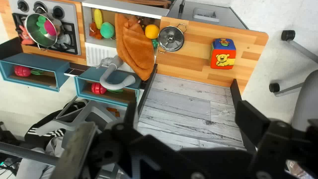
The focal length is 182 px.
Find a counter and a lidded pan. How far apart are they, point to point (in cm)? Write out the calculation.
Counter: pixel (191, 42), depth ≈ 72.5 cm
Lidded pan: pixel (171, 38), depth ≈ 70.0 cm
Difference in the image plane ≈ 8.2 cm
Depth difference = 72.5 - 70.0 = 2.5 cm
Total distance = √(difference in the image plane² + depth difference²) = √(8.2² + 2.5²) = 8.6 cm
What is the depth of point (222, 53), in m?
0.674
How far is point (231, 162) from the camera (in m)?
0.083
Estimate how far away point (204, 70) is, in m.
0.789
